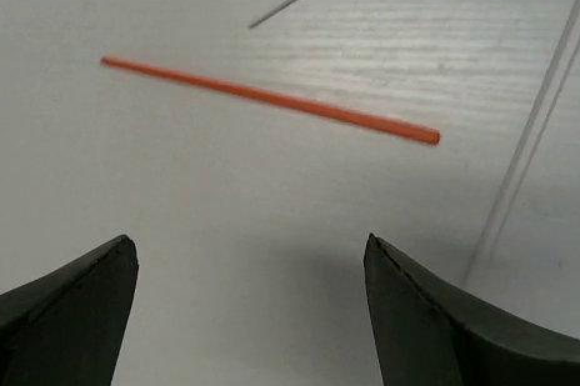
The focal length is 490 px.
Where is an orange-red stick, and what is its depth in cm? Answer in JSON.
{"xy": [421, 134], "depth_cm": 23.3}
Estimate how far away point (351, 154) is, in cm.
24.5
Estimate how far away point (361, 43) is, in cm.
23.7
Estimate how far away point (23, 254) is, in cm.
31.6
